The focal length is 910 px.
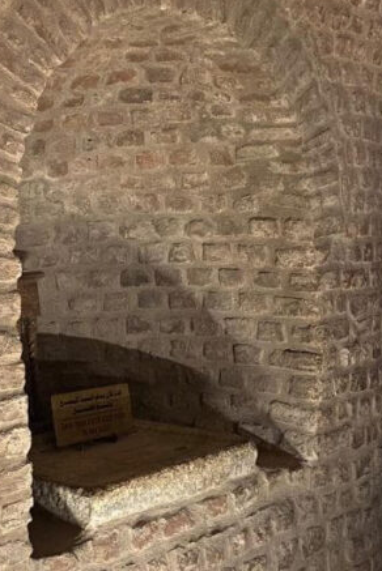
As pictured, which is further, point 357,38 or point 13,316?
point 357,38

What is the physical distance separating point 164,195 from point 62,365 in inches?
43.0

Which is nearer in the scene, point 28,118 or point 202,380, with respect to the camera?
point 28,118

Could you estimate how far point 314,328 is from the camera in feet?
14.4

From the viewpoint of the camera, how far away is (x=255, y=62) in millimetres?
3972

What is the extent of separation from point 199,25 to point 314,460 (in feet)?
6.80

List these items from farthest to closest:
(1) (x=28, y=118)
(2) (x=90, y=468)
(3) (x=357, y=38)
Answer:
(3) (x=357, y=38) → (2) (x=90, y=468) → (1) (x=28, y=118)

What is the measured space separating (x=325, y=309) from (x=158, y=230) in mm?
910

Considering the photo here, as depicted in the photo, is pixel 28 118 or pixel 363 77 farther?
pixel 363 77

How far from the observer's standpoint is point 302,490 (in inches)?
172

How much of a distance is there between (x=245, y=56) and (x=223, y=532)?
2030mm

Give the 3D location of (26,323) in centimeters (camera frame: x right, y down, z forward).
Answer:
(-82, 19, 448)

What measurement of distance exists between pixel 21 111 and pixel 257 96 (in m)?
1.52

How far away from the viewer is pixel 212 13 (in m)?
3.70

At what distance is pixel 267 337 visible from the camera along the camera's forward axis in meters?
4.53

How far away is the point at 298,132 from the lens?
166 inches

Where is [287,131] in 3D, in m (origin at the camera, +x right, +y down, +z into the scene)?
(0.43, -0.71, 4.23)

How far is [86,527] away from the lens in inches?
131

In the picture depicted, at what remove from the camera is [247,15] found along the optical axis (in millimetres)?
3864

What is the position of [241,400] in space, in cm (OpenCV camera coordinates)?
(25, 58, 464)

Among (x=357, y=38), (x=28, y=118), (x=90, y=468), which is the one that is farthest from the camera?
(x=357, y=38)

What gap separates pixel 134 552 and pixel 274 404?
4.22ft

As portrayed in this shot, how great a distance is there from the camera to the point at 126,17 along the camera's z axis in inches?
137
